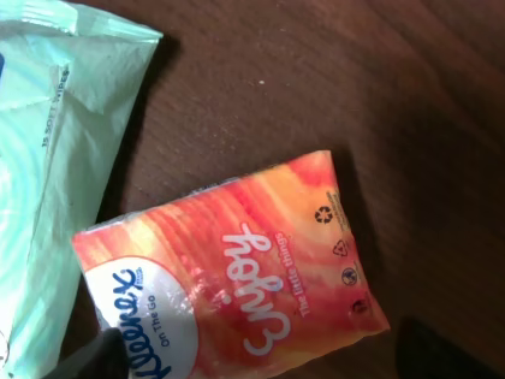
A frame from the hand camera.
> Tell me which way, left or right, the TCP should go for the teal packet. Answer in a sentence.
Aligning the TCP with the teal packet requires a shift to the left.
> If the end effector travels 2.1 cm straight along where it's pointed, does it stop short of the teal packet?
Yes
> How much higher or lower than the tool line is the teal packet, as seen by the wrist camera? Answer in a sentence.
In the eye-in-hand camera, the up/down gap between the gripper's aim and the teal packet is 6.2 cm up.
